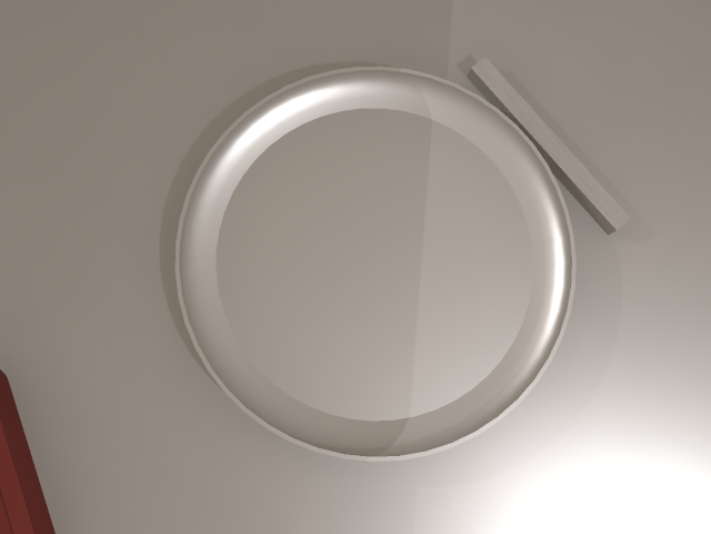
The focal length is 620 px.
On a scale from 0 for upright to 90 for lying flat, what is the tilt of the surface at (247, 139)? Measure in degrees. 60
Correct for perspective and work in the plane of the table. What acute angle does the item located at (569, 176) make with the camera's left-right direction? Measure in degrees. 51
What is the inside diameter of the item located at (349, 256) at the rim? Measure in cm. 20.3
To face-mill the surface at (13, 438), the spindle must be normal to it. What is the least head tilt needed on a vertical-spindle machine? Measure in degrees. 90
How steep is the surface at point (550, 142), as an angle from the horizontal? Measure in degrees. 0
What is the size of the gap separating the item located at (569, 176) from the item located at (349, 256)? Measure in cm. 0.7
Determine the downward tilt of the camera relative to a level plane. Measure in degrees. 80
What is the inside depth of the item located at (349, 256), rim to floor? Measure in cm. 1.3
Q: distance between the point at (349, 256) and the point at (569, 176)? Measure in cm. 12.8
